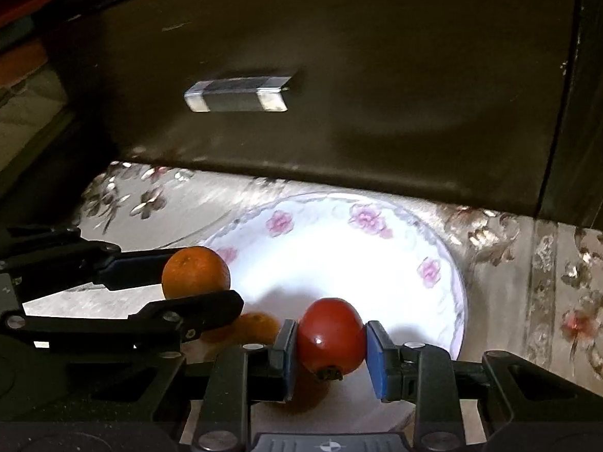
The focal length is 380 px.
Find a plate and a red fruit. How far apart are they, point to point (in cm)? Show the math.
Plate: at (299, 249), depth ≈ 26.3 cm
Red fruit: at (331, 337), depth ≈ 12.5 cm
Gap in the image plane ≈ 3.4 cm
Depth gap = 26.3 - 12.5 = 13.8 cm
Total distance = √(gap in the image plane² + depth gap²) = √(3.4² + 13.8²) = 14.2 cm
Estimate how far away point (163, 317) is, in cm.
13.3
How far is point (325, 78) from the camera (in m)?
0.238
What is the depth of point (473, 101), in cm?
21.0
